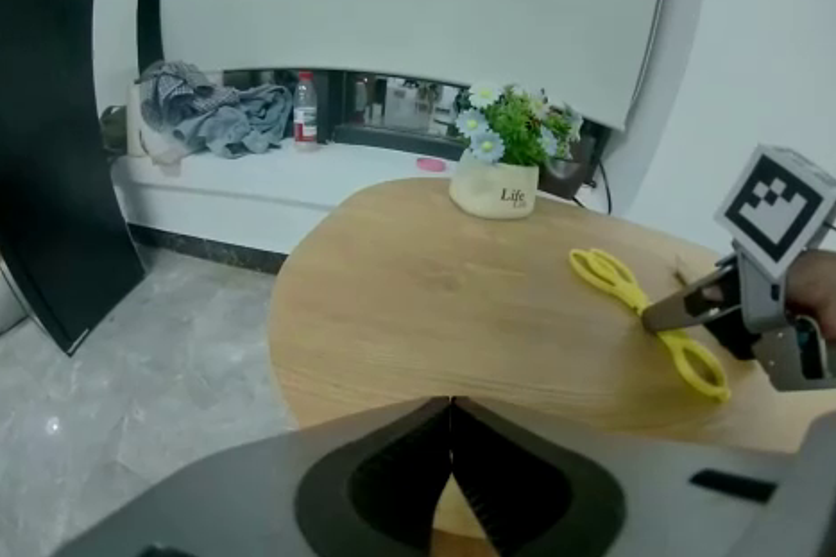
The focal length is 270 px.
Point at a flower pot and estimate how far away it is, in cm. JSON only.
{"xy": [487, 190], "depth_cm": 34.3}
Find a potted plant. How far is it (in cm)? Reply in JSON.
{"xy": [511, 131], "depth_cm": 29.3}
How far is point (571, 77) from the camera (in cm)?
58.6
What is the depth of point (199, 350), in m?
0.541
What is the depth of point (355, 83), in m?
0.864
